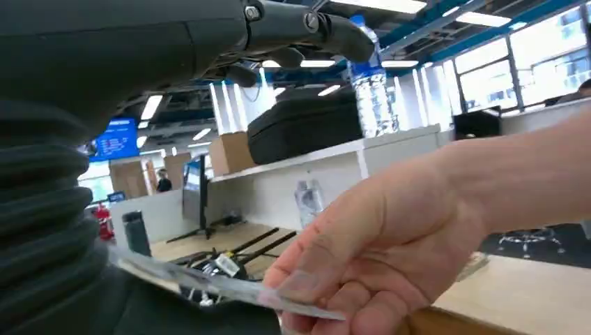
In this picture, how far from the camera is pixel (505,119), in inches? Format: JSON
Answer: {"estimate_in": 89.7}
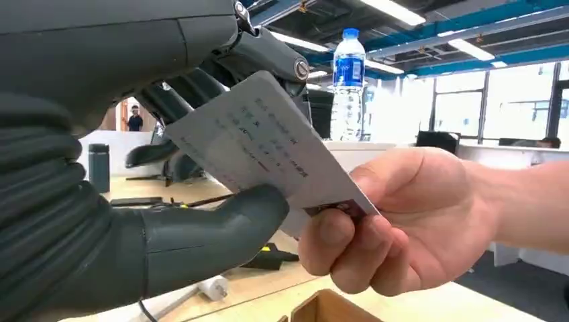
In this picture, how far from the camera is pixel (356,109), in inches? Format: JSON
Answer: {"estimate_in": 21.7}
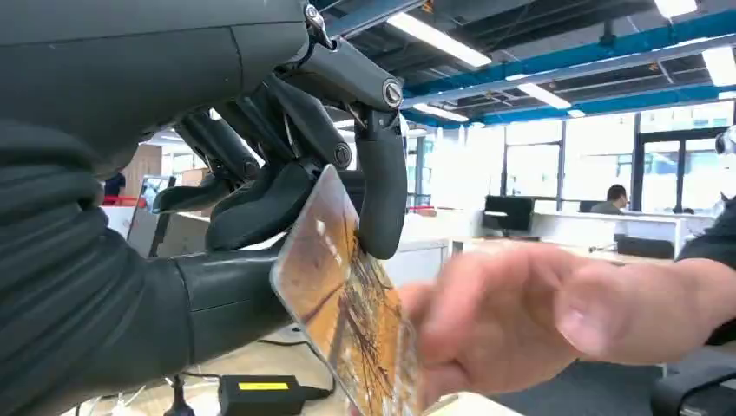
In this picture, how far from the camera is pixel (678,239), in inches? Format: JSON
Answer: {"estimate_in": 78.8}
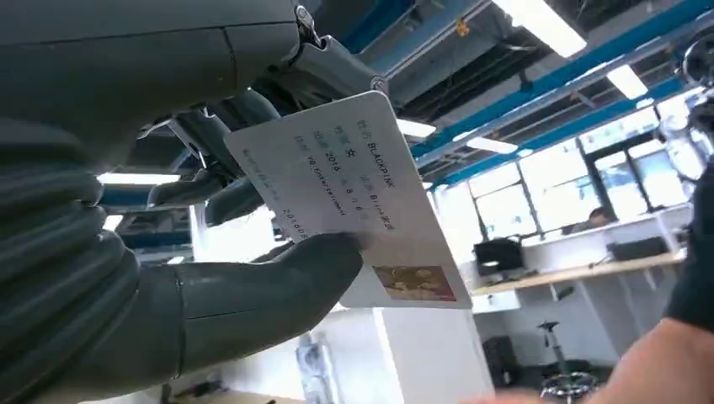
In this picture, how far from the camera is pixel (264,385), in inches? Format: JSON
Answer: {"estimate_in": 42.0}
